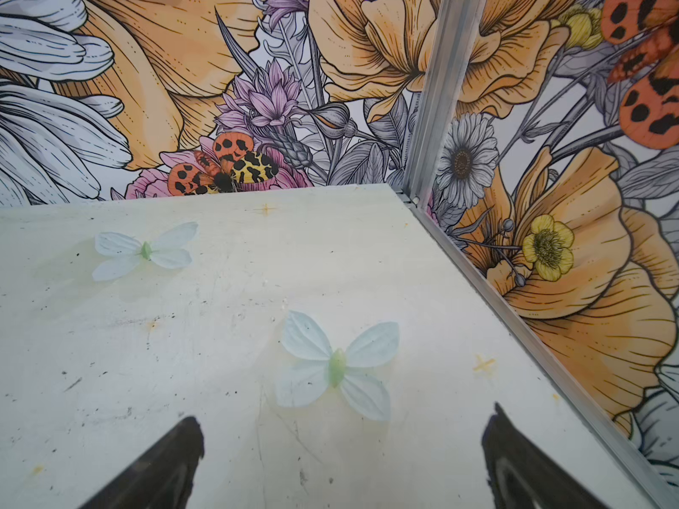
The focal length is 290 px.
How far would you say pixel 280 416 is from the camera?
0.634 feet

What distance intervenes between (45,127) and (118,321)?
0.852ft

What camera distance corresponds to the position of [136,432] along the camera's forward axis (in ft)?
0.590

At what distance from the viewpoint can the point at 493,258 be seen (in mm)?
375

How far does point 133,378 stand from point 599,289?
0.397 metres

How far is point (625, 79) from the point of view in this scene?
232 mm

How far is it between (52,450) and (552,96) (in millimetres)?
477

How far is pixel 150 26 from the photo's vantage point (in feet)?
1.037

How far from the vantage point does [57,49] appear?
1.006 feet

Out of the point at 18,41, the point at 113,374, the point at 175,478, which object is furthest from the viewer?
the point at 18,41

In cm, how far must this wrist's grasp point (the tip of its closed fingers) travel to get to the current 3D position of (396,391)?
13.5

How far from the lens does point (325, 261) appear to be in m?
0.318

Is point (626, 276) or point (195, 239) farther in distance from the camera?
point (195, 239)

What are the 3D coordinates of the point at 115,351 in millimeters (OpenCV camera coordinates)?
(-176, 72, 221)

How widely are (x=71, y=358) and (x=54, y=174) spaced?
27.3 cm

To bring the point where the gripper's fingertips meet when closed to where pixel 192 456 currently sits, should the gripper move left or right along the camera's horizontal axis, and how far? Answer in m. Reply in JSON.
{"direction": "left", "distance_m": 0.044}

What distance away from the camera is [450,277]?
313mm

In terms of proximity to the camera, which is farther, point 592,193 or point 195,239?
point 195,239

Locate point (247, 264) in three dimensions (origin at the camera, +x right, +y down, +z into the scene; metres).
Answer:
(-0.098, 0.011, 0.306)

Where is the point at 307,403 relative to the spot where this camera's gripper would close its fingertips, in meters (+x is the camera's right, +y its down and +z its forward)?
(-0.023, 0.045, 0.110)

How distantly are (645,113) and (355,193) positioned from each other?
0.998ft

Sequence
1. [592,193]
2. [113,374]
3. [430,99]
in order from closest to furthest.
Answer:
[113,374] → [592,193] → [430,99]

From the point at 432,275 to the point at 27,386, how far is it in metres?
0.349

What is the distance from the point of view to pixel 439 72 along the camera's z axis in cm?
40.7

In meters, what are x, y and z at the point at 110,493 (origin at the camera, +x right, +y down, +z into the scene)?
(-0.052, 0.051, 0.062)

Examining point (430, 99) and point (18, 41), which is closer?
point (18, 41)

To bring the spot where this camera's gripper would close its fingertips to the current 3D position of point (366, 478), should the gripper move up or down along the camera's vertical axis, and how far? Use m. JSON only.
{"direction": "down", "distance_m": 0.074}
